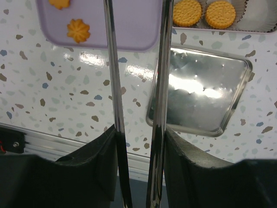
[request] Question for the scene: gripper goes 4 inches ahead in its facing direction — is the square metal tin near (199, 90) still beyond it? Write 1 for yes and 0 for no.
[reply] 1
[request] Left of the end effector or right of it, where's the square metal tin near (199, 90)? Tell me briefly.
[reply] Right!
